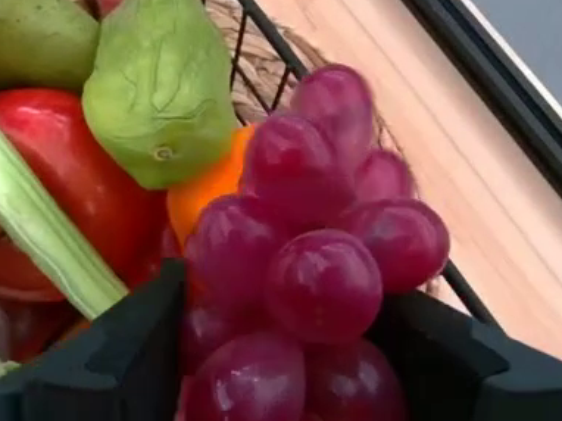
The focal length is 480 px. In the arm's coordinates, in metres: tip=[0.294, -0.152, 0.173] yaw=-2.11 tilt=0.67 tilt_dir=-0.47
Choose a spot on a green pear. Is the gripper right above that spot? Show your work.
Green pear: at (13, 33)
Going straight down, the gripper lands at: (273, 277)
Gap right in the picture ≈ -0.086 m
Gap up in the picture ≈ 0.088 m
Picture right, in the arm's axes = (cos(yaw), sin(yaw)) = (cos(-2.11), sin(-2.11)) = (-0.513, -0.858)
Picture up, in the arm's axes = (-sin(yaw), cos(yaw)) = (0.858, -0.513)
Move = gap right * picture right + gap up * picture up = -0.086 * (-0.513, -0.858) + 0.088 * (0.858, -0.513) = (0.120, 0.029) m
Goal = tip + move = (0.294, -0.152) + (0.120, 0.029) = (0.414, -0.123) m
Distance to move = sqrt(0.120^2 + 0.029^2) = 0.123 m
Lined up (within 0.02 m)? 0.123 >= 0.02, so no
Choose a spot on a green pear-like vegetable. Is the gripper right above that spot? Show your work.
Green pear-like vegetable: at (161, 118)
Going straight down, the gripper lands at: (273, 277)
Gap right in the picture ≈ -0.027 m
Gap up in the picture ≈ 0.042 m
Picture right, in the arm's axes = (cos(yaw), sin(yaw)) = (cos(-2.11), sin(-2.11)) = (-0.513, -0.858)
Picture up, in the arm's axes = (-sin(yaw), cos(yaw)) = (0.858, -0.513)
Move = gap right * picture right + gap up * picture up = -0.027 * (-0.513, -0.858) + 0.042 * (0.858, -0.513) = (0.050, 0.002) m
Goal = tip + move = (0.294, -0.152) + (0.050, 0.002) = (0.344, -0.150) m
Distance to move = sqrt(0.050^2 + 0.002^2) = 0.050 m
Lined up (within 0.02 m)? 0.050 >= 0.02, so no
